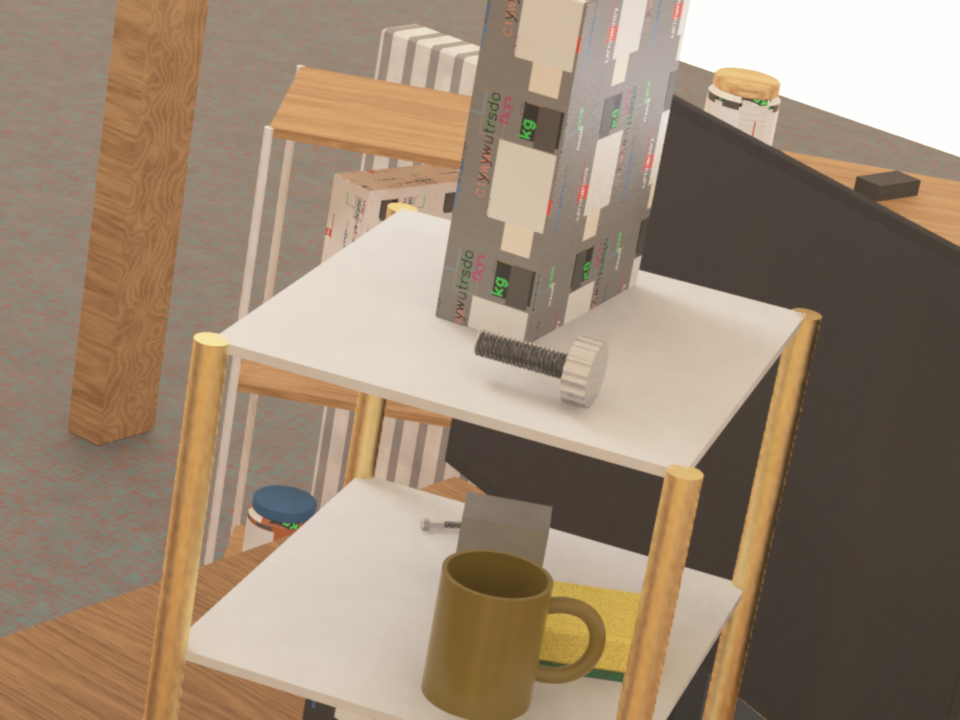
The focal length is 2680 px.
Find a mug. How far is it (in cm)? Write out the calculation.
Location: (497, 635)
Opposite edges: (431, 626), (601, 655)
Size in pixels = √((601 - 431)² + (655 - 626)²) = 172 px
Physical size ≈ 10.2 cm
Distance from the camera = focal length × physical size / size in pixels = 2680 × 10.2 / 172 = 158.9 cm
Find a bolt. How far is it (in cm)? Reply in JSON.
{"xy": [438, 524], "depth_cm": 177.4}
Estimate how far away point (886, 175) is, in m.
2.927
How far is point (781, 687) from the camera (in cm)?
185.8
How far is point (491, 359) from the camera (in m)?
1.507
